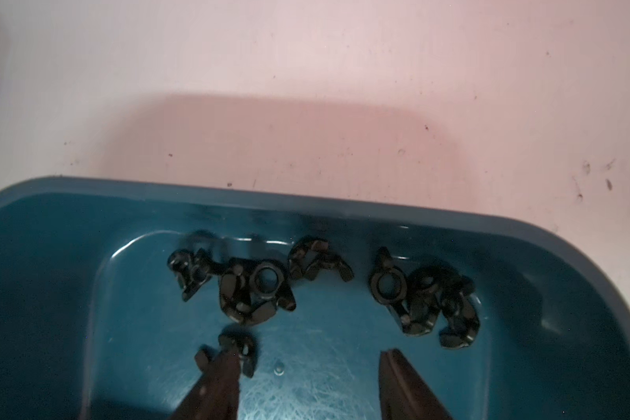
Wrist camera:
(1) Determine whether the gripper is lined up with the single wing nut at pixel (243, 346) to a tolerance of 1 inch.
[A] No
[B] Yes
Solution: A
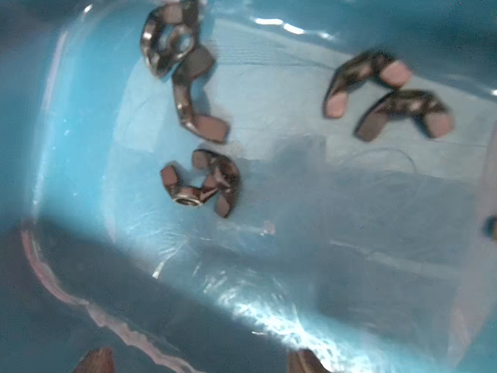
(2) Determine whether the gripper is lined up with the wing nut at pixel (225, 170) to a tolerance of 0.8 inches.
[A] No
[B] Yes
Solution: A
